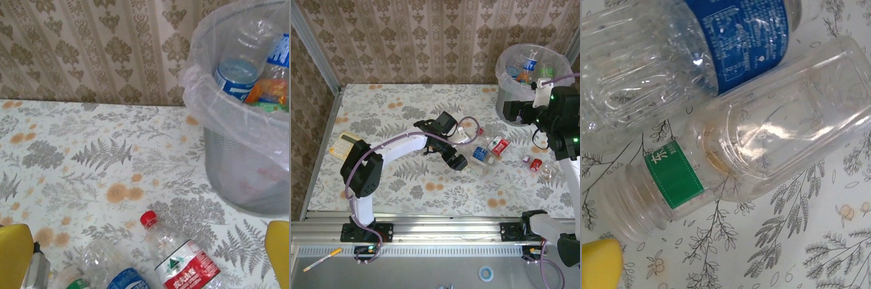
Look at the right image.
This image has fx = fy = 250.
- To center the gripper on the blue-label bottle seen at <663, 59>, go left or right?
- Left
